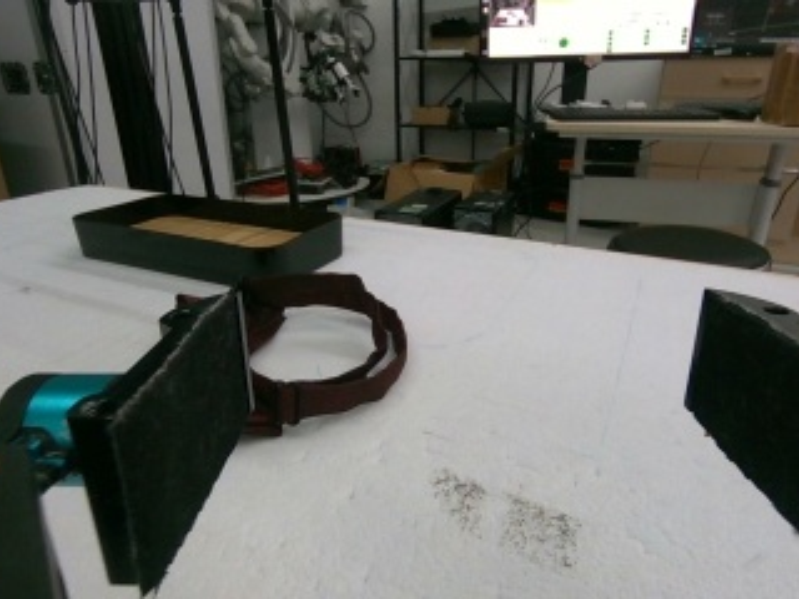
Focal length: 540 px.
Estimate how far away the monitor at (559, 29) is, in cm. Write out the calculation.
True size ≈ 58.9 cm
Edge pixels: (483, 29), (690, 29)
Apparent size = 690 − 483 = 207 px
Distance = focal length × true size ÷ apparent size = 540 × 58.9 ÷ 207 = 153.7 cm
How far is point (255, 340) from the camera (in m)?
0.283
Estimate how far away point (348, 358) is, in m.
0.278
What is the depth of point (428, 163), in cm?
279.2
